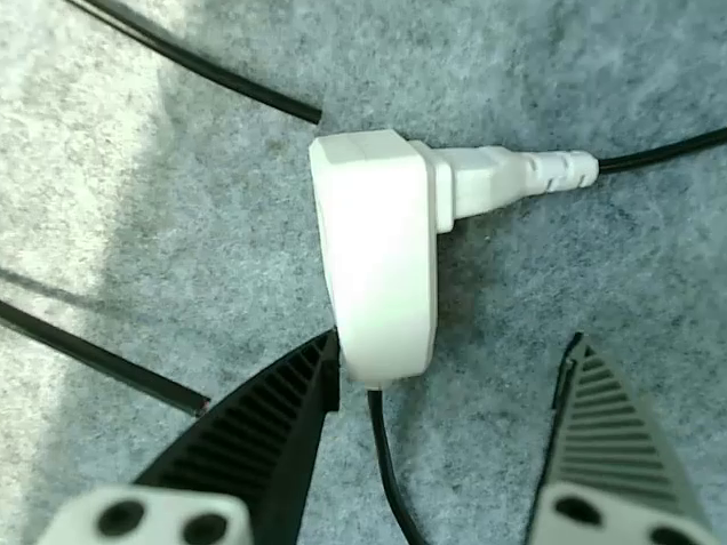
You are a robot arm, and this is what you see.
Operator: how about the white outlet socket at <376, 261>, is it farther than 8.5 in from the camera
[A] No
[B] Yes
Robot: [A] No
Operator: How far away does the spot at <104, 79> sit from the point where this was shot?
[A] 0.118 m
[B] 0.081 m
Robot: [A] 0.118 m
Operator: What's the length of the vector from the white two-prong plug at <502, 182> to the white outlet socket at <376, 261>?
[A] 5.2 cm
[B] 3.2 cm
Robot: [B] 3.2 cm
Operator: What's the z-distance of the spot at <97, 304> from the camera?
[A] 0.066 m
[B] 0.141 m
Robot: [B] 0.141 m
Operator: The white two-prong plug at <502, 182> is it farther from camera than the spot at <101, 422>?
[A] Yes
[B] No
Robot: [B] No
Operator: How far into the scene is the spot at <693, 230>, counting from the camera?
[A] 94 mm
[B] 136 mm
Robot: [B] 136 mm
